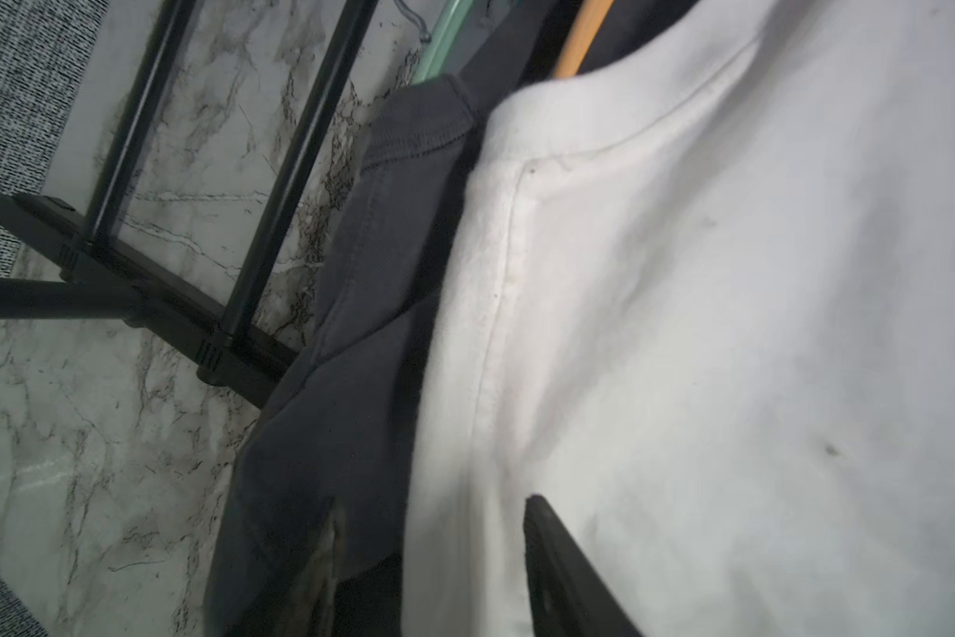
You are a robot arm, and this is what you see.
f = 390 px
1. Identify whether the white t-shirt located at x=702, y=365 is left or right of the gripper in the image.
Should be right.
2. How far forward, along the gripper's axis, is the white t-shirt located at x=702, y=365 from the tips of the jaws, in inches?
0.9 in more.
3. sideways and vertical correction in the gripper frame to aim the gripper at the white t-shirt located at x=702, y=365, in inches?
Move the gripper 2.9 in right and 1.0 in up.
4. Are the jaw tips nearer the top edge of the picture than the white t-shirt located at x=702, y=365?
No.
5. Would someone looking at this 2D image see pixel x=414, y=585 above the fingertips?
No.
